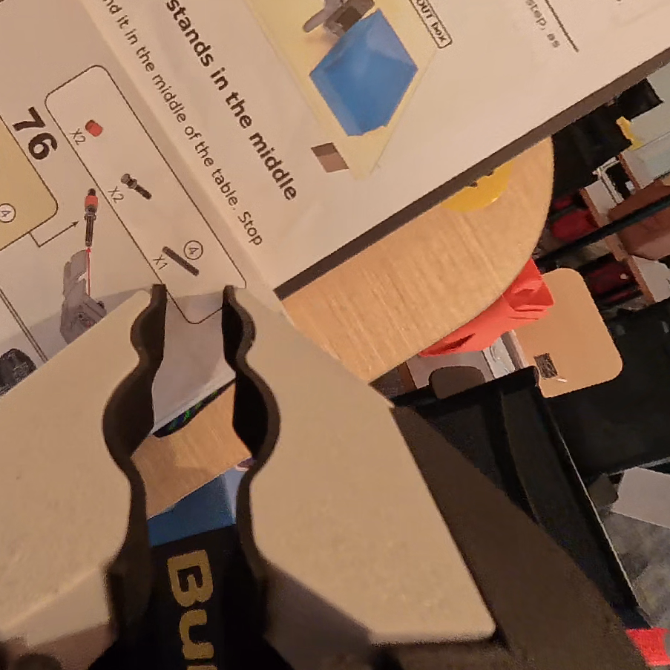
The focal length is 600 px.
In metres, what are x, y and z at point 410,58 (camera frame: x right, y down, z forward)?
(0.016, -0.072, 0.166)

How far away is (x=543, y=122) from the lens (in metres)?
0.18

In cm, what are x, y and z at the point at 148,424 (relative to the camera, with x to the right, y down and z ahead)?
(-3.5, 1.6, 10.4)

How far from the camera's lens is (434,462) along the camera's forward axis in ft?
0.29

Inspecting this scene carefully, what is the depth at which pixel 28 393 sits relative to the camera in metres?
0.09

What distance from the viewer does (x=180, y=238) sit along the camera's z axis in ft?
0.49

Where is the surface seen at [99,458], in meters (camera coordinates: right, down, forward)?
(-0.034, 0.017, 0.078)

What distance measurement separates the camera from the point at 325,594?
6.8 cm

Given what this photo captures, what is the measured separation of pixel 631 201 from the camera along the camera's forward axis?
3.82m

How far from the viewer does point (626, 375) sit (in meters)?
2.47

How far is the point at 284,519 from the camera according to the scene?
7.6 cm

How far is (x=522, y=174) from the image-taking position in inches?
6.94
